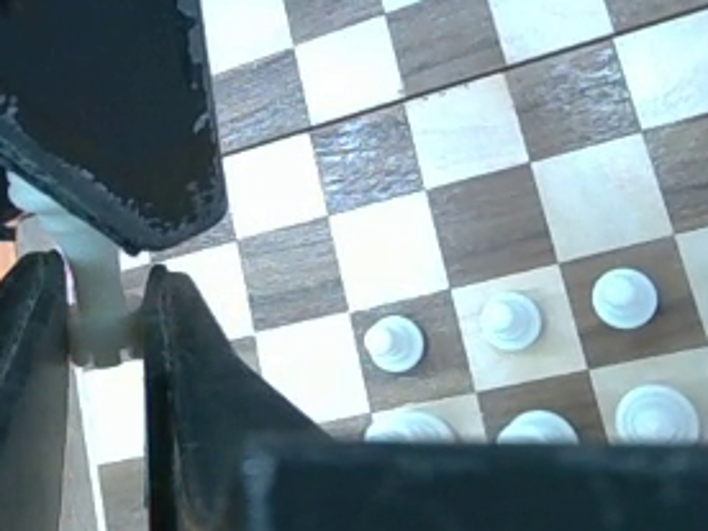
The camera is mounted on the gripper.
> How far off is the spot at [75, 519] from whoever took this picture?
354 mm.
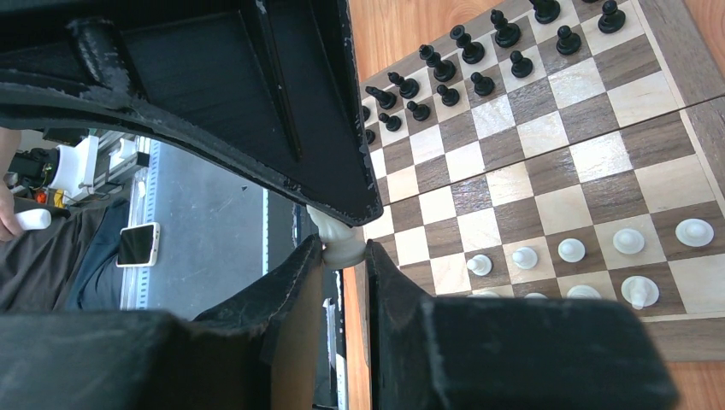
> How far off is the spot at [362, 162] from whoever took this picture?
124 mm.
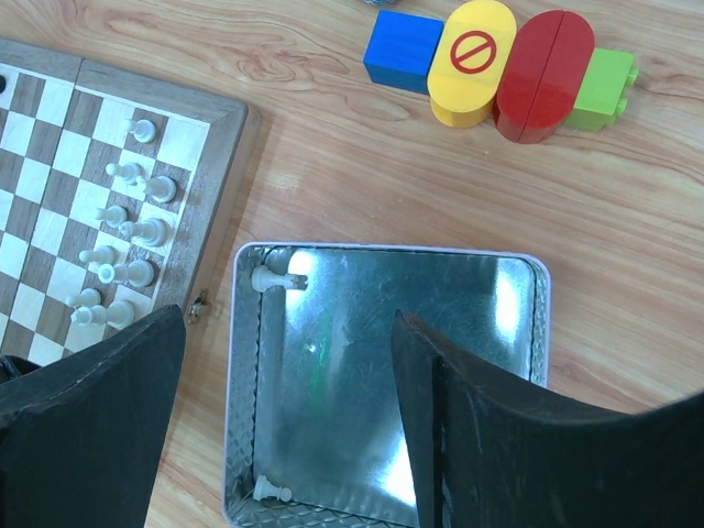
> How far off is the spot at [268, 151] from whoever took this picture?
324 mm.
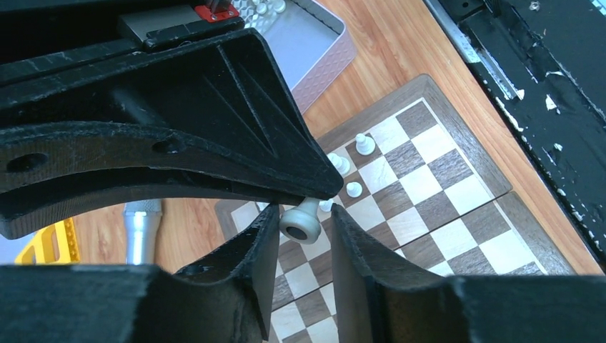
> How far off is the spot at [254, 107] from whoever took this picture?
123 mm.
